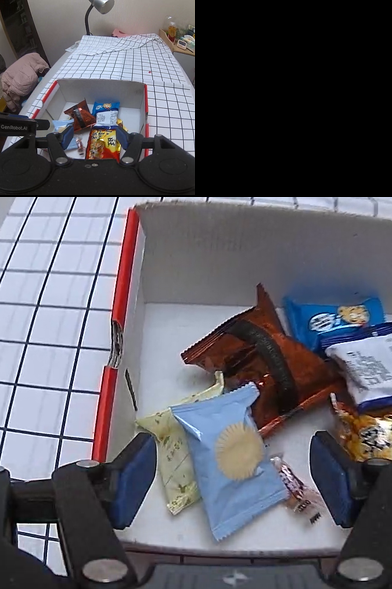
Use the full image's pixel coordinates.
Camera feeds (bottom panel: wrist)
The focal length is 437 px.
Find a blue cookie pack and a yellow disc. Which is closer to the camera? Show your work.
Blue cookie pack: pixel (337, 316), depth ≈ 32.9 cm
Yellow disc: pixel (232, 456), depth ≈ 25.5 cm
Comparison: 25.5 < 32.9
Closer to the camera: yellow disc
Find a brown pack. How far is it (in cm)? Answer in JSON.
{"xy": [267, 364], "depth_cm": 28.2}
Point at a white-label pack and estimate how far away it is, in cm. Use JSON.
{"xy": [383, 370], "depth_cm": 28.4}
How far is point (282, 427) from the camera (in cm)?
31.6
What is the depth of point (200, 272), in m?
0.334
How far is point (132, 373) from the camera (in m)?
0.282
